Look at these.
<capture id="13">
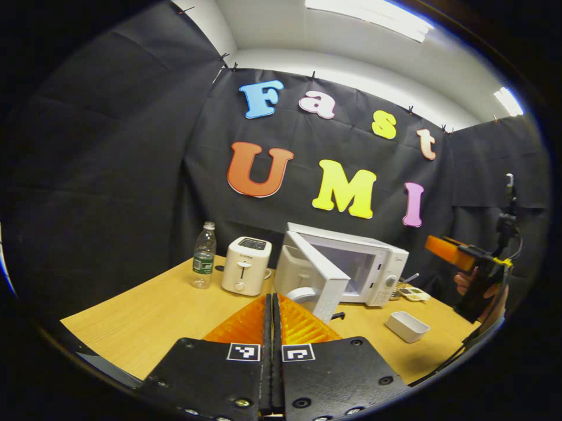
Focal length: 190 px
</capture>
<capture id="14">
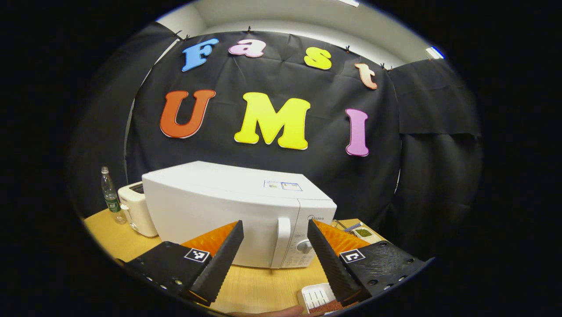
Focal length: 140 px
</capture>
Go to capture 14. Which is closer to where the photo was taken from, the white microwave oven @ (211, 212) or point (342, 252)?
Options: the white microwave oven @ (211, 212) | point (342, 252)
point (342, 252)
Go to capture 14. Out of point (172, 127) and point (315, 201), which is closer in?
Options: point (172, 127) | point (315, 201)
point (315, 201)
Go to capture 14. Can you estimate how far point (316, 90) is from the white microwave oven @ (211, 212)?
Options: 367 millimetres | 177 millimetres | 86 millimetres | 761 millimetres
761 millimetres
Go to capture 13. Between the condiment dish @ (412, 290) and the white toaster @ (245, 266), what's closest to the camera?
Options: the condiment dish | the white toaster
the white toaster
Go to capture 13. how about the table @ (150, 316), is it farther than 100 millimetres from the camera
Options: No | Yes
Yes
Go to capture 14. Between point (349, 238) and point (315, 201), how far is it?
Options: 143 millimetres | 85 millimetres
143 millimetres
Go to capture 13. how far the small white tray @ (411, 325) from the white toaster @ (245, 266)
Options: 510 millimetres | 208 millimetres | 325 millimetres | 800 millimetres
510 millimetres
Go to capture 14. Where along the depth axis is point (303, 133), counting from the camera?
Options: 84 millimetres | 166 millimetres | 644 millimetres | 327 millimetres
644 millimetres
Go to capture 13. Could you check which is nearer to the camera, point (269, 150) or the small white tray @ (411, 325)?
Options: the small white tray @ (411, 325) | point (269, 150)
the small white tray @ (411, 325)
